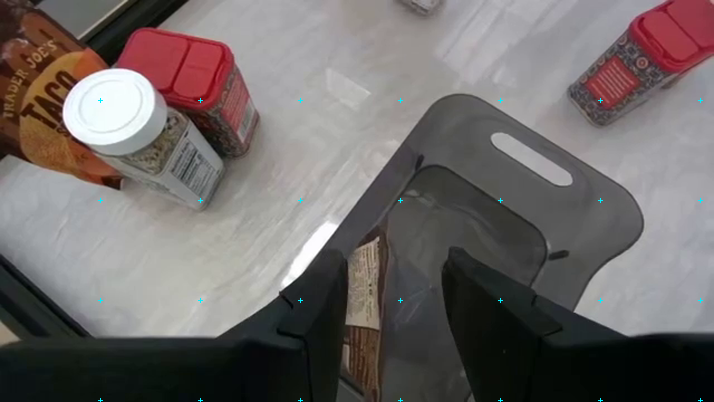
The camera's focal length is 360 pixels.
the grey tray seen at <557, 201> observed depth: 0.245 m
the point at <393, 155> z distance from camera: 0.298 m
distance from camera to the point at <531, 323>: 0.062 m
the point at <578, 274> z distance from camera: 0.244 m
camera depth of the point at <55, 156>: 0.227 m
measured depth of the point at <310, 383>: 0.061 m
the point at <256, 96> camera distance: 0.311 m
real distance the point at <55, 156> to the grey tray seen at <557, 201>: 0.331 m
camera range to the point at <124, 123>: 0.182 m
